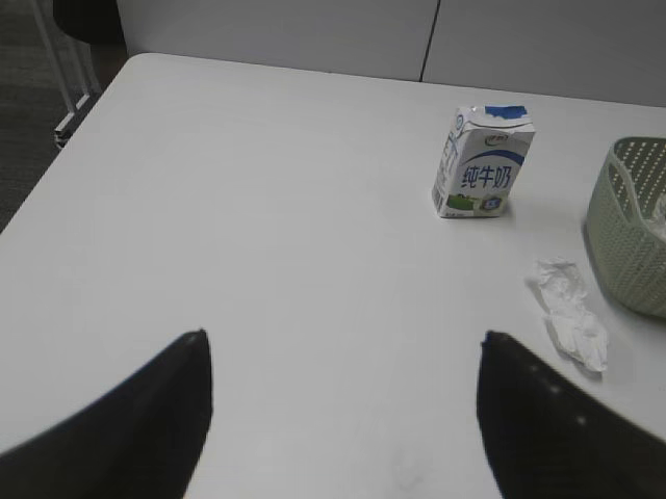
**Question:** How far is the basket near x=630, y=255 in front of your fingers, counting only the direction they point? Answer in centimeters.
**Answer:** approx. 28.6 centimetres

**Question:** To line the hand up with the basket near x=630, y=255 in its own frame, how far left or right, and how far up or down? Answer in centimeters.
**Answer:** right: 23.5 centimetres, down: 9.0 centimetres

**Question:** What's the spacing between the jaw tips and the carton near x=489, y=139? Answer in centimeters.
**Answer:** approx. 37.9 centimetres

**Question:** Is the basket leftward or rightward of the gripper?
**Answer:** right

